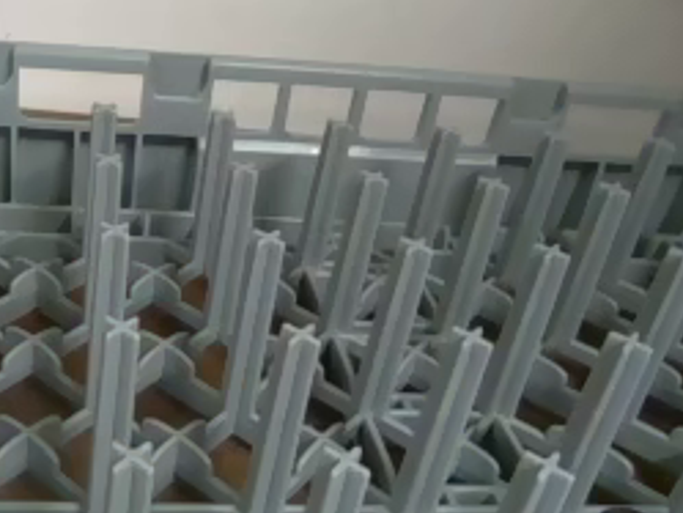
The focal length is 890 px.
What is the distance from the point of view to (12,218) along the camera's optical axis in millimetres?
427

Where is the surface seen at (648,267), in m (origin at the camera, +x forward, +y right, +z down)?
(0.524, 0.161, 0.005)

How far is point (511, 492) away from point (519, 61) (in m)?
0.453

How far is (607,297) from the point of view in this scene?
48.6 cm

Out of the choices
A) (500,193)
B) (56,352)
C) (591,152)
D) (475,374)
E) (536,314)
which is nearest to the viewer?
(475,374)

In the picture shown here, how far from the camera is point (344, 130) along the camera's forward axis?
17.10 inches

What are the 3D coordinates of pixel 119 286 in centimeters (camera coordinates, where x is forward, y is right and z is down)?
(32.7, -8.3, 1.1)

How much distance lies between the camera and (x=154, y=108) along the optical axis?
1.462ft

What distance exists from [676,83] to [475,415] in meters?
0.406

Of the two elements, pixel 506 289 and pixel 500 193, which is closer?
pixel 500 193

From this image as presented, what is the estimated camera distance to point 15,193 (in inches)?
17.20

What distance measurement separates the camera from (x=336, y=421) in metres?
0.374

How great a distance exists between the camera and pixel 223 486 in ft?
1.019

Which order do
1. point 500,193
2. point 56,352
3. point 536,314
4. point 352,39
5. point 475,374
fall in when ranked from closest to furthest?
point 475,374, point 56,352, point 536,314, point 500,193, point 352,39

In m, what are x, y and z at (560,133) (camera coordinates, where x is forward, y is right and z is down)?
(0.488, 0.109, -0.064)

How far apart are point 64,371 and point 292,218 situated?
0.166 meters

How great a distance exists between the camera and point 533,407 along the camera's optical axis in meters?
0.413

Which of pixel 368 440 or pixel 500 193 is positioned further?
pixel 500 193

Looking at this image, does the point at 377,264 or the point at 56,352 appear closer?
the point at 56,352

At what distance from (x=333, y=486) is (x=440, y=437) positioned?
8.4cm

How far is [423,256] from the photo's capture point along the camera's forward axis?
0.363 metres

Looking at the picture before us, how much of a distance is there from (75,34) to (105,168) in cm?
24.1

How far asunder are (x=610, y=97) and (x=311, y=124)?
0.187 m
